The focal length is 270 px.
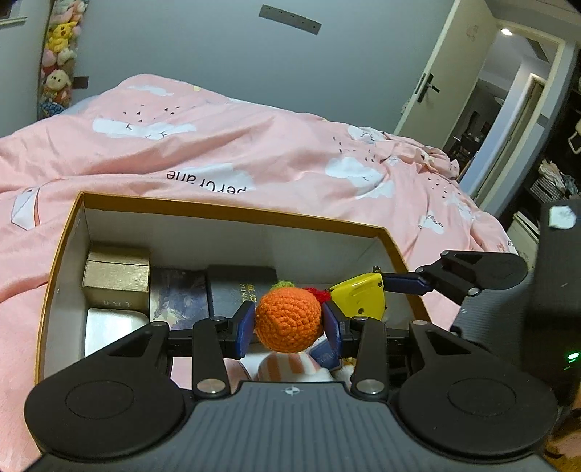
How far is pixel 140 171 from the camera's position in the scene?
1.200ft

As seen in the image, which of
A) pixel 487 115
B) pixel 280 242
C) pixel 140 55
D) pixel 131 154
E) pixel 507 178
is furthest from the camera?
pixel 487 115

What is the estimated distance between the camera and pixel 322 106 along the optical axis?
1.79 m

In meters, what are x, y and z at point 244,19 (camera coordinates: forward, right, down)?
(1.269, -0.295, -1.424)

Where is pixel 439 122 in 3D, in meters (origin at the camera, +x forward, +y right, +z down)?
(1.895, 1.267, -1.033)

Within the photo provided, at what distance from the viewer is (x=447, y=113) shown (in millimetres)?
1855

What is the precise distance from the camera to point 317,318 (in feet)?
0.46

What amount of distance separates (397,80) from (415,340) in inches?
86.22

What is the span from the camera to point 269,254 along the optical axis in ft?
0.89

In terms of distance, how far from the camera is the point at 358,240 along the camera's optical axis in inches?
11.35

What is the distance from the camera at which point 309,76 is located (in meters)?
1.63

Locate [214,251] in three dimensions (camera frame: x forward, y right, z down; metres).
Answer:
(0.246, -0.072, 0.007)

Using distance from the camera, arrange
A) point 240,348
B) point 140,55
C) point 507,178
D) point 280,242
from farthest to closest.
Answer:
point 507,178 > point 140,55 > point 280,242 > point 240,348

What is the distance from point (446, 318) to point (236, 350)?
0.938 ft

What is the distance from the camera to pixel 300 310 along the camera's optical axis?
137 millimetres

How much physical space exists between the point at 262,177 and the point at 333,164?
20.0 cm

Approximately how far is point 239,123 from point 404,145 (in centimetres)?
78.1

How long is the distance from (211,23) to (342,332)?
1.88 metres

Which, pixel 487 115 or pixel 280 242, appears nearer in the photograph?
pixel 280 242

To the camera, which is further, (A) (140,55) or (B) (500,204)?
(B) (500,204)

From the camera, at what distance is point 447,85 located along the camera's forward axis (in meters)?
1.63

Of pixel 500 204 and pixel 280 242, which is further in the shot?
pixel 500 204

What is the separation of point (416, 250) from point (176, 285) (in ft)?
1.34
